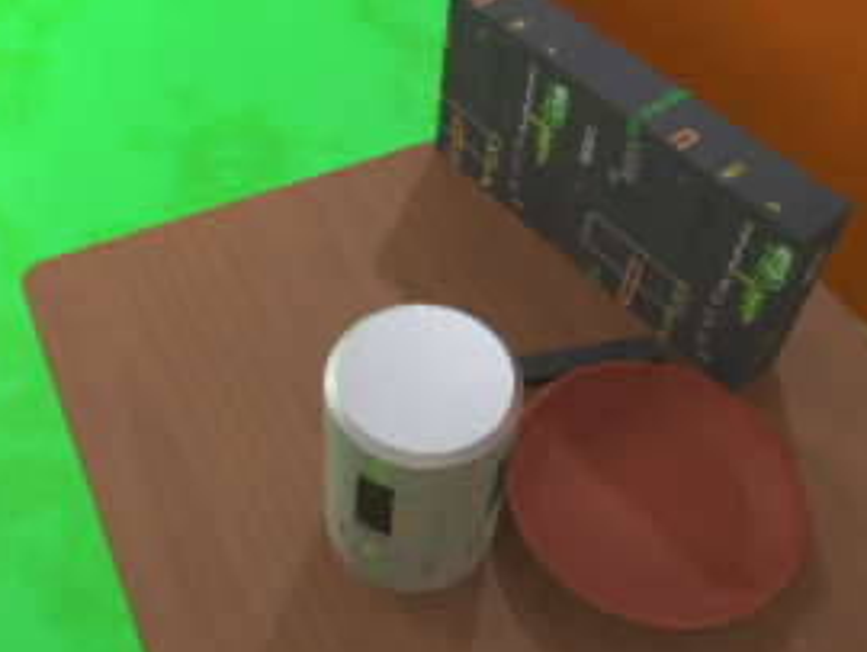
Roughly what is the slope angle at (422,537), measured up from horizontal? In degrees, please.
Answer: 90
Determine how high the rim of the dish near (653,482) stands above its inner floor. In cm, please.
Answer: 1.8
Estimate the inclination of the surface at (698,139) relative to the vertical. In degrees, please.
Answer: 89
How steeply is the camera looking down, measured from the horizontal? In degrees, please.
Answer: 52
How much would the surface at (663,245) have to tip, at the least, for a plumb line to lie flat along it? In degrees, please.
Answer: 0
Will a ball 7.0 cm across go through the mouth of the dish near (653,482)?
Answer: Yep.
